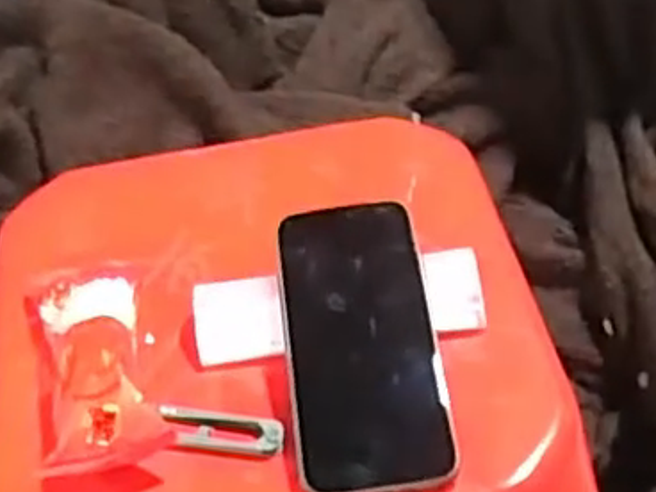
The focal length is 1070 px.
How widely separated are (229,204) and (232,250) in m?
0.031

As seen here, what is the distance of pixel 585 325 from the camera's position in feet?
3.255

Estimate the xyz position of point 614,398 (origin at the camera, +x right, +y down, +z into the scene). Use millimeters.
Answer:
(263, 139, 994)

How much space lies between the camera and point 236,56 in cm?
107.5

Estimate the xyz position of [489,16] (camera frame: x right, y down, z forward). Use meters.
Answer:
(0.165, -0.236, 1.090)

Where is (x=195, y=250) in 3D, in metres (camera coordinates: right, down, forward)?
(-0.080, 0.002, 0.644)

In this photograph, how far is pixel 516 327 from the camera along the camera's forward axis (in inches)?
22.41

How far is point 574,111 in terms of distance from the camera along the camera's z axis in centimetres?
101.0

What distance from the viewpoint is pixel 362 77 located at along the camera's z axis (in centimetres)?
103.9

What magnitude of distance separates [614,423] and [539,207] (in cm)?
21.1

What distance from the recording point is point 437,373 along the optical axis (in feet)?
1.741

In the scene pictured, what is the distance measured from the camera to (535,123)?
1002mm

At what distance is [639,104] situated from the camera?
1.027m

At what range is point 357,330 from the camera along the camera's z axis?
1.789 feet
